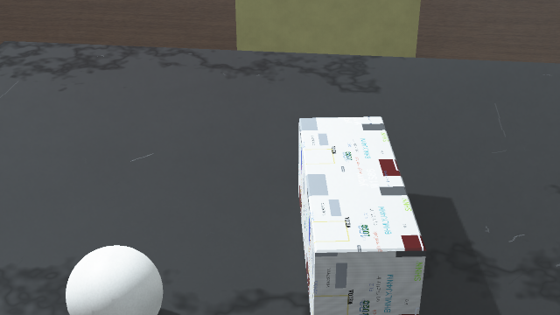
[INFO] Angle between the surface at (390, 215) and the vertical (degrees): 90
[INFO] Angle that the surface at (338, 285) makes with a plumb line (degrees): 0
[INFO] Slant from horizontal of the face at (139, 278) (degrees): 48
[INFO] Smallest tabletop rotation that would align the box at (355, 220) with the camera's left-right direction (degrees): 88
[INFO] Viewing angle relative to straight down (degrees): 60
